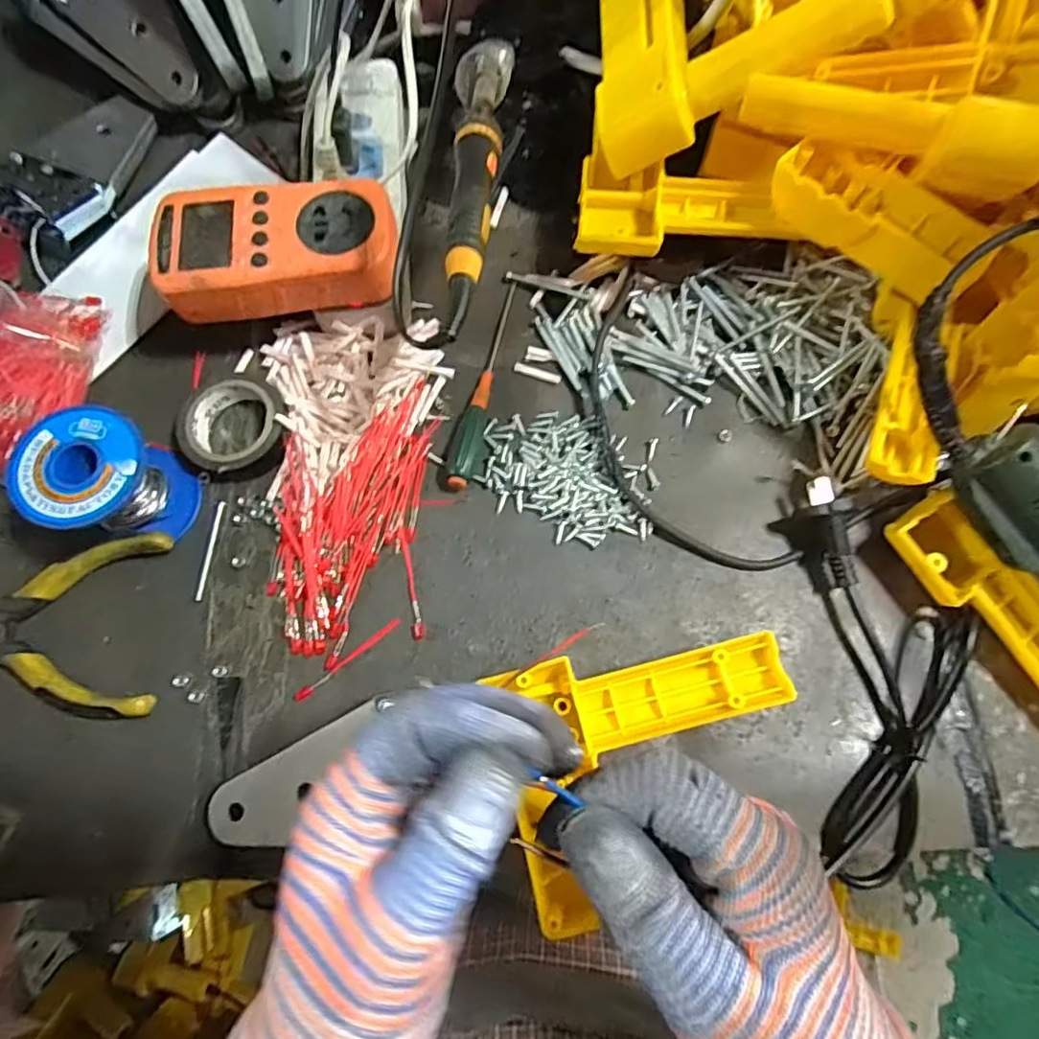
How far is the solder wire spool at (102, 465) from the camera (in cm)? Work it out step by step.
Edge pixels: (4, 470), (202, 486)
Physical span across the line of sight ≈ 10.6 cm
Apparent span = sqrt((202 - 4)^2 + (486 - 470)^2) = 199 px
Focal length ≈ 600 px
Distance from the camera = focal length * physical span / apparent span = 600 * 10.6 / 199 = 32.0 cm
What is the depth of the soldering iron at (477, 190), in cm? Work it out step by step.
Edge pixels: (489, 39), (449, 341)
Physical span across the line of sight ≈ 15.6 cm
Apparent span = sqrt((489 - 449)^2 + (341 - 39)^2) = 305 px
Distance from the camera = focal length * physical span / apparent span = 600 * 15.6 / 305 = 30.7 cm
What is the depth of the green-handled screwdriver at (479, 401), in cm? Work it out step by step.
Edge pixels: (508, 283), (457, 492)
Physical span across the line of sight ≈ 13.0 cm
Apparent span = sqrt((508 - 457)^2 + (492 - 283)^2) = 215 px
Distance from the camera = focal length * physical span / apparent span = 600 * 13.0 / 215 = 36.3 cm
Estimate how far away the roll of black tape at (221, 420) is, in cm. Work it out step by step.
Edge pixels: (174, 426), (281, 426)
Physical span across the line of sight ≈ 6.2 cm
Apparent span = 281 - 174 = 107 px
Distance from the camera = focal length * physical span / apparent span = 600 * 6.2 / 107 = 34.8 cm
